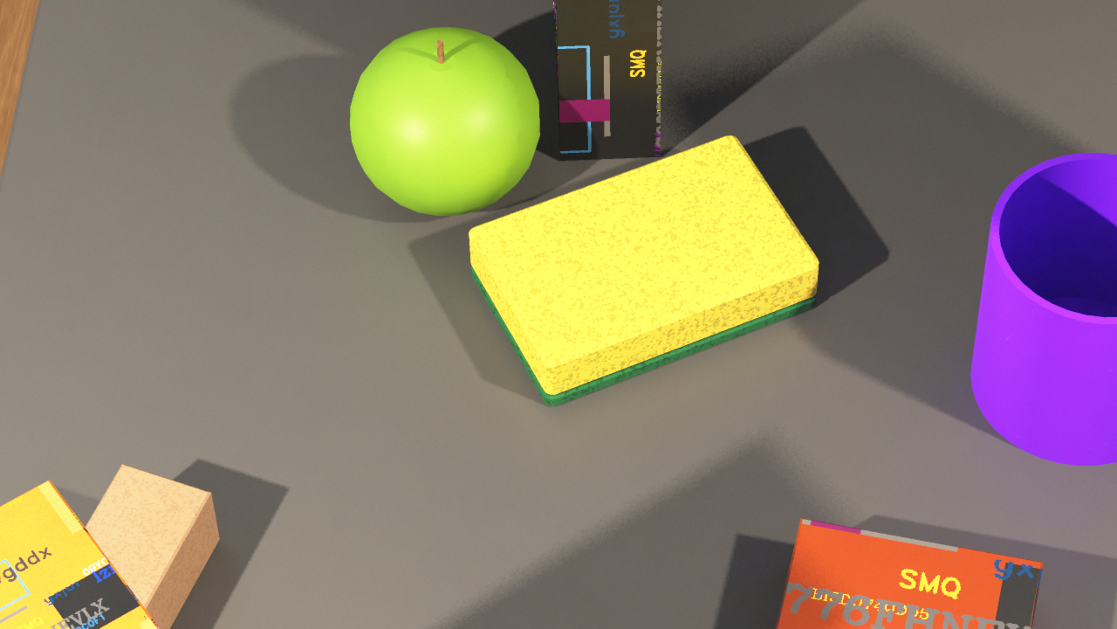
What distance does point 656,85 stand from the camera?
1.205m

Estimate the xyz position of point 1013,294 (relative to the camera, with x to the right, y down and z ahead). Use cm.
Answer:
(15.5, -0.7, 109.6)

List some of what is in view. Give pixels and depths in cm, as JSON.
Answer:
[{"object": "sponge", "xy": [642, 269], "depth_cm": 117.0}]

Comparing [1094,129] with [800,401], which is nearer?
[800,401]

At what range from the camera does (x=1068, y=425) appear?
44.37 inches

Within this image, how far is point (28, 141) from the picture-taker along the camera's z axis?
124.9 cm

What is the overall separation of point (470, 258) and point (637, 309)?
73 mm

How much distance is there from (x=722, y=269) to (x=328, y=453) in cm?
15.7

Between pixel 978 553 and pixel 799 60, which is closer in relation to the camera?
pixel 978 553

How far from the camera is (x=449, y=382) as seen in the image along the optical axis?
1173 millimetres

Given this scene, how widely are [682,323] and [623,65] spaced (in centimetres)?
10.4

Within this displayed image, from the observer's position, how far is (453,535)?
1.131 metres

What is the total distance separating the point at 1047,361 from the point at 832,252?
0.128 meters

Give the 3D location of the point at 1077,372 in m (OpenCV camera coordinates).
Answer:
(0.178, 0.020, 1.103)

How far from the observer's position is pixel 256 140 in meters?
1.247

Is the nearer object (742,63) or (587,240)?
(587,240)

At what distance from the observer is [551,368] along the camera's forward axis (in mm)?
1146

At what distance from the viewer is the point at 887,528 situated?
3.705 feet
